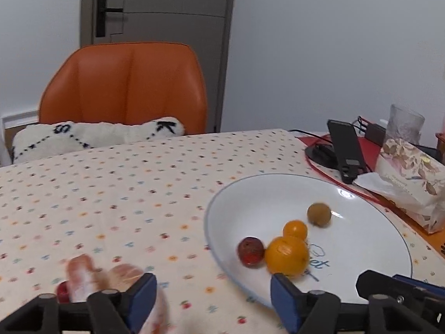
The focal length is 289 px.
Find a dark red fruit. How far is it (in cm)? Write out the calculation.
Position in the image: (250, 252)
Opposite edges: (248, 267), (252, 237)
Size in pixels = sqrt((252 - 248)^2 + (267 - 237)^2) = 30 px
Physical size ≈ 2.7 cm
Depth = focal length * physical size / size in pixels = 289 * 2.7 / 30 = 26.0 cm
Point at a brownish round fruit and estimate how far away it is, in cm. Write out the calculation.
Position in the image: (319, 215)
Opposite edges: (319, 202), (319, 227)
Size in pixels = 227 - 202 = 25 px
Physical size ≈ 2.8 cm
Depth = focal length * physical size / size in pixels = 289 * 2.8 / 25 = 32.4 cm
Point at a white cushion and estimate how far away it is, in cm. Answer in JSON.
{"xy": [94, 138], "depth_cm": 65.1}
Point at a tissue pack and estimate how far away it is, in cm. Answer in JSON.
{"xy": [419, 184], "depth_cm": 32.6}
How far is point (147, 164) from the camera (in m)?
0.411
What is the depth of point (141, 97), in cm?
72.2
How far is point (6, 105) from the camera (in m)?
1.214
